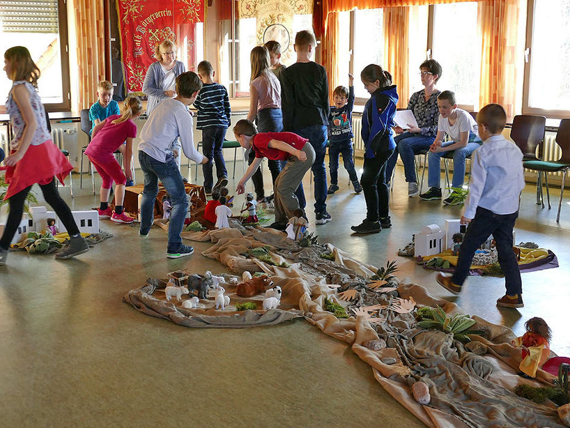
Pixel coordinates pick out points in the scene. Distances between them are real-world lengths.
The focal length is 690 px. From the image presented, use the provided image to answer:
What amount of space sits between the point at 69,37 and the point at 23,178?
5.27 m

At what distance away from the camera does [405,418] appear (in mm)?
2849

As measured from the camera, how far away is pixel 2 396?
300 centimetres

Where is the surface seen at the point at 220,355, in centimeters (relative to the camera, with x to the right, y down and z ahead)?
(-33, 72, 347)

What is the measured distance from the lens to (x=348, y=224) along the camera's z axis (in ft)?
21.0

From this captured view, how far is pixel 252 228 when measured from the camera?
5.96m

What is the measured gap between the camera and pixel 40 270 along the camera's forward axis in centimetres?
494

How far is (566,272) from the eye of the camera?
16.1 ft

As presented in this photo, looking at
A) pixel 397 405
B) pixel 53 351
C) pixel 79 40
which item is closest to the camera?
pixel 397 405

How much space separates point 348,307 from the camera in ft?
13.5

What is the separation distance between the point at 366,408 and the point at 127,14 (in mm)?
7920

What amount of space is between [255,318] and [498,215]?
5.14 feet

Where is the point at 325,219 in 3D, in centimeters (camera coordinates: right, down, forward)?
(38, 6, 642)

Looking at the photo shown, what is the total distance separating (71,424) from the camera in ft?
9.09

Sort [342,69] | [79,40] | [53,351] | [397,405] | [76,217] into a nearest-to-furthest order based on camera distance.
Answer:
[397,405], [53,351], [76,217], [79,40], [342,69]

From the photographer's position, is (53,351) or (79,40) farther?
(79,40)

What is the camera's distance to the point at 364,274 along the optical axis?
4727mm

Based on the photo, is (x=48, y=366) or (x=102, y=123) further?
(x=102, y=123)

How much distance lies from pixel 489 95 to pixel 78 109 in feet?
17.9

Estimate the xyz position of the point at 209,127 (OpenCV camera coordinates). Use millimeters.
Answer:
(-794, -904, 7208)

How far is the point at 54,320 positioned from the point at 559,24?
708cm

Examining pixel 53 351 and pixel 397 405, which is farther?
pixel 53 351

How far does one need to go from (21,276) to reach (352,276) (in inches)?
90.8
